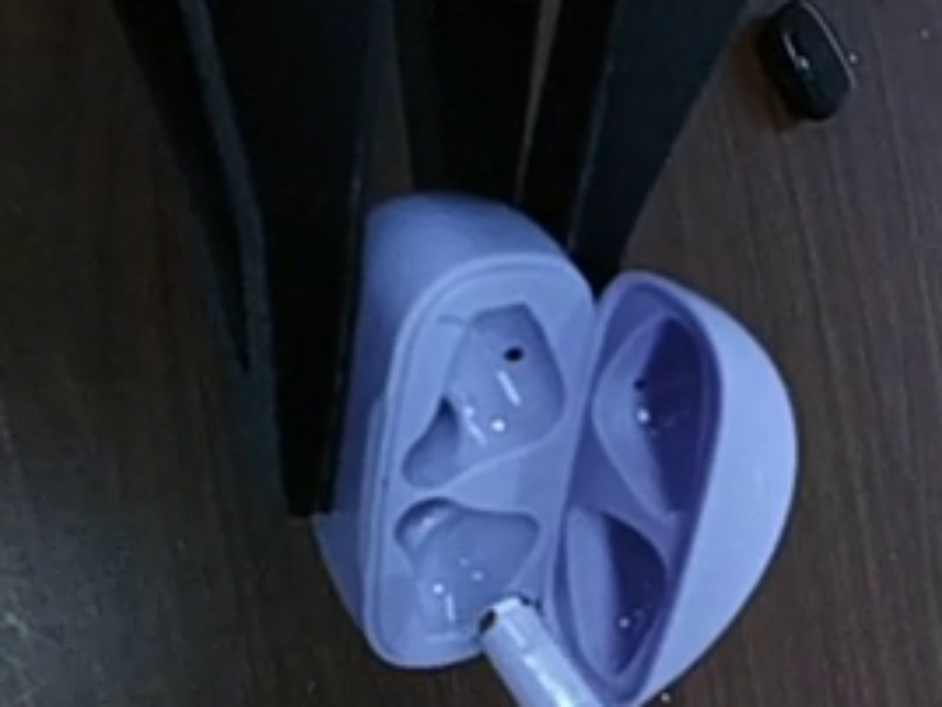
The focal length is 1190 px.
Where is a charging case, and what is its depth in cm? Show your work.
Pixel: (579, 453)
Endpoints: (348, 414), (788, 502)
Size in the image = sqrt((788 - 348)**2 + (502 - 414)**2) = 449 px
Actual size ~ 4.1 cm
Depth = focal length * actual size / size in the image = 1190 * 4.1 / 449 = 10.9 cm
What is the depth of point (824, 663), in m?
0.476
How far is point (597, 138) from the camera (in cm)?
11.1
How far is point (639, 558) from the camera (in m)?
0.110
